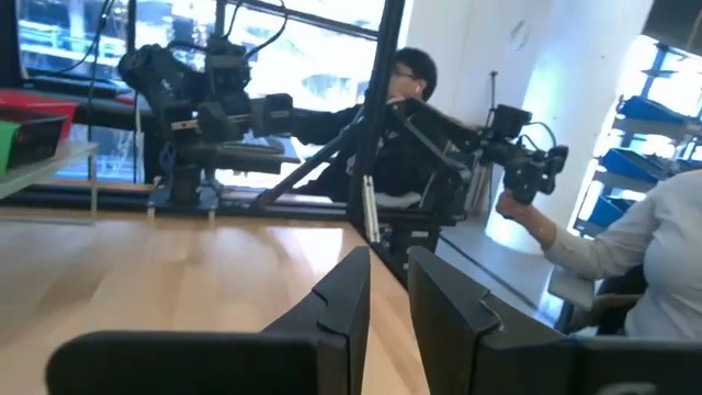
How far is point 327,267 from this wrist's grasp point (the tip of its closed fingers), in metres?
0.50

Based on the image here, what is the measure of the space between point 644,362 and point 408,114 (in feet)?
3.37

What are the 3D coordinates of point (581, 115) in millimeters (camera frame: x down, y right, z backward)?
(-688, 1838, -2840)

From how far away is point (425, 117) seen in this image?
3.389ft

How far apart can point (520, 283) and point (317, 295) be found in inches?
115.50

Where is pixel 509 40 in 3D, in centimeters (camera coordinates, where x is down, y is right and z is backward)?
(-157.0, 151.5, -343.8)

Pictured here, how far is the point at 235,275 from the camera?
1.706 ft

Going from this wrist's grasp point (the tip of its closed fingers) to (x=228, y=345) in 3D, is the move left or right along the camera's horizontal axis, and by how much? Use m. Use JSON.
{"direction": "left", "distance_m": 0.023}

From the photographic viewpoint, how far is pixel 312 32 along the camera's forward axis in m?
2.71

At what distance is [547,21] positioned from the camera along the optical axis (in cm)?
309.7

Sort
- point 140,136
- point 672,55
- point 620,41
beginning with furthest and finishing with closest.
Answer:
point 672,55, point 620,41, point 140,136

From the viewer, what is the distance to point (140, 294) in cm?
43.8

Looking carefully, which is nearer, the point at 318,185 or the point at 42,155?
the point at 42,155

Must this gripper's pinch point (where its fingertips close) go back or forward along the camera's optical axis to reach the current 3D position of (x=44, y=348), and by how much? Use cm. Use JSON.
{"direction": "forward", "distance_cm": 22.8}

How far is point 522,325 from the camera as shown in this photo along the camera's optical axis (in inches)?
2.41

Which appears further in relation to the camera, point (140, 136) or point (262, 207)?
point (140, 136)

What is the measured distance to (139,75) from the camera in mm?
686

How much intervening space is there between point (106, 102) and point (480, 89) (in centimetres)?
339.2

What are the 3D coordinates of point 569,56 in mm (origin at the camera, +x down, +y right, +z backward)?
(-1201, 1792, -2922)

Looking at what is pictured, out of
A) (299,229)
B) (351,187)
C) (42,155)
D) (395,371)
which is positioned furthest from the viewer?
(351,187)

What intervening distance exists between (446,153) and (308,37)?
2.18 meters

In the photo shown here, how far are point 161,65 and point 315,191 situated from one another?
421mm

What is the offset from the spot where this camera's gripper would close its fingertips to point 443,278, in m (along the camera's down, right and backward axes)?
(-0.001, 0.011, 0.027)

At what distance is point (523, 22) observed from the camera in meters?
3.41

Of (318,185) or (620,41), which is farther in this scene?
(620,41)

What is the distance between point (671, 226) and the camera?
2.027ft

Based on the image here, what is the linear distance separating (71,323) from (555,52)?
361.4 cm
